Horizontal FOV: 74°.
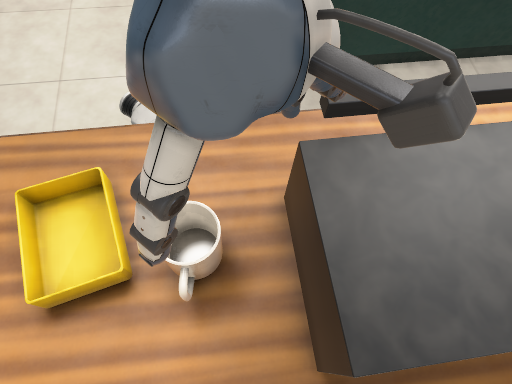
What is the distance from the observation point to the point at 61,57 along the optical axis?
195.3cm

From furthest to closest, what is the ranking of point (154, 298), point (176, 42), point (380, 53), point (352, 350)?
point (380, 53)
point (154, 298)
point (352, 350)
point (176, 42)

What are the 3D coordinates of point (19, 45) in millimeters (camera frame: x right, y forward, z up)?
(-1373, 1980, 850)

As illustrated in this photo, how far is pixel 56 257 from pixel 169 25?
0.53m

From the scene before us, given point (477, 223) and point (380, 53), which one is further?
point (380, 53)

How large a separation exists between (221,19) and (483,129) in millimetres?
475

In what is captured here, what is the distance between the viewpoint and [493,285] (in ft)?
1.20

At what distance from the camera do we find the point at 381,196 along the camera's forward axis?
0.41m

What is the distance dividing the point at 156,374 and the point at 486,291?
1.373 ft

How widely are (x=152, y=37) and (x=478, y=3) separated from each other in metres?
2.21

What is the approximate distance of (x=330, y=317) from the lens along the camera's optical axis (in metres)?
0.38

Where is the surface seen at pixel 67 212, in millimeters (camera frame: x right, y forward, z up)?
(-308, 558, -34)

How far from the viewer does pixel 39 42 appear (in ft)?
6.55

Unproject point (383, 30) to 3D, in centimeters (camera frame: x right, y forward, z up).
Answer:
(3.9, 10.4, 4.9)

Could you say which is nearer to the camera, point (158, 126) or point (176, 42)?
point (176, 42)

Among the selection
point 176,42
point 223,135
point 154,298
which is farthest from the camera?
point 154,298

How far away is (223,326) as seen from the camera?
0.49 meters

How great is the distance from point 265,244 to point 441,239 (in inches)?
10.12

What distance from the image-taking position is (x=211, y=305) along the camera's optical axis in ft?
1.66

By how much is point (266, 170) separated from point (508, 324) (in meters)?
0.40

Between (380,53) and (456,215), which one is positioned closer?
(456,215)

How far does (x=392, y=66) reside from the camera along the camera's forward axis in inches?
79.92

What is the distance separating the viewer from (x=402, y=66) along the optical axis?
2033mm
